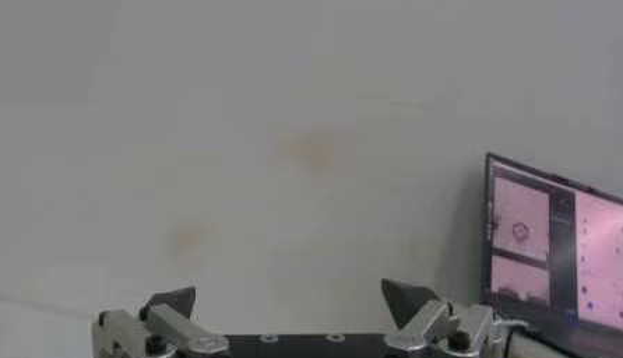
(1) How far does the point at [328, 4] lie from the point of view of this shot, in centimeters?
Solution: About 73.4 cm.
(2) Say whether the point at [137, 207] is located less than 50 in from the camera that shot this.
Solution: Yes.
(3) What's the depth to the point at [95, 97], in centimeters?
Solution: About 63.0 cm.
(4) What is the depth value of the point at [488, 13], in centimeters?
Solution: About 82.6 cm.
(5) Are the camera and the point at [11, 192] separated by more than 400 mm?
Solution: Yes.
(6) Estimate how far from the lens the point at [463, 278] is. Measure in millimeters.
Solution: About 828 mm.
